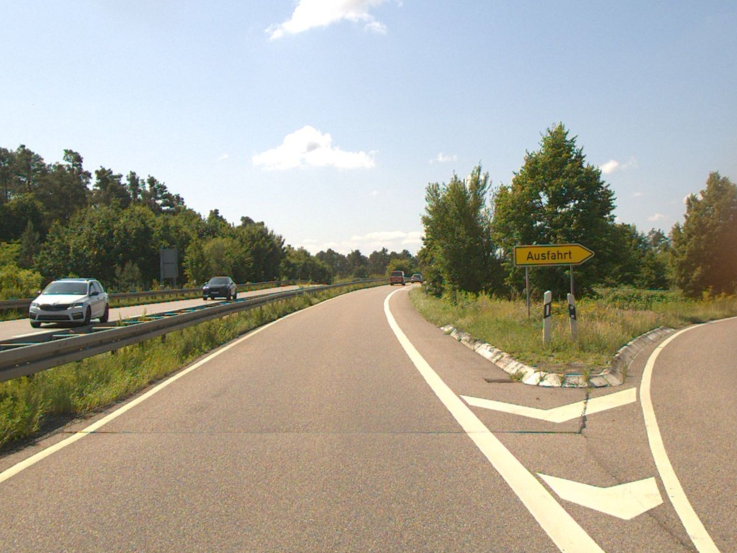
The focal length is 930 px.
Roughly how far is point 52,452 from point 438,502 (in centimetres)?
389

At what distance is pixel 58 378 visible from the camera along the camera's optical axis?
38.4ft

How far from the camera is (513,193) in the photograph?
3417cm

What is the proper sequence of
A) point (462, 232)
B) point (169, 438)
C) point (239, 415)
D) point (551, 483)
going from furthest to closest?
point (462, 232) > point (239, 415) > point (169, 438) > point (551, 483)

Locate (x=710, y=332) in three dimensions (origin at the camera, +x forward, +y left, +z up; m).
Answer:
(25.43, -9.32, -1.44)

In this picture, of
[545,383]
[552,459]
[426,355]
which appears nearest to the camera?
[552,459]

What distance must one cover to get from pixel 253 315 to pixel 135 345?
1589 cm

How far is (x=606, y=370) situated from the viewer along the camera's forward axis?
13.8 m

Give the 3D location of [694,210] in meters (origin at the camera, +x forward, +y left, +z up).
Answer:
(67.53, -23.60, 4.55)

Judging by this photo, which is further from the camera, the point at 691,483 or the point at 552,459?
the point at 552,459

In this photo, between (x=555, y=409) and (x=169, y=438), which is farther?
(x=555, y=409)

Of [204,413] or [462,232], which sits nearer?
[204,413]

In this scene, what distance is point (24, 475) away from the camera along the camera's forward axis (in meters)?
7.46

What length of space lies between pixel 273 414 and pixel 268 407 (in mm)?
655

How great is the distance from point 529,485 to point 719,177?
66.7 meters

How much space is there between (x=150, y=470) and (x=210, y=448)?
1.04 m

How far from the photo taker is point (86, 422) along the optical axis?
10342 millimetres

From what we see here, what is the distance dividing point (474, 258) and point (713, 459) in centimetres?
3548

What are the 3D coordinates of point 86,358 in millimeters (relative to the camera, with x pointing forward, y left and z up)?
(12272, 3719, -1027)

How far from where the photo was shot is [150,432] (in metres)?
9.64

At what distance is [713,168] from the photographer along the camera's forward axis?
69.0 m

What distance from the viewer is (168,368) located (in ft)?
49.2

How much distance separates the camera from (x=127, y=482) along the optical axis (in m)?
7.20
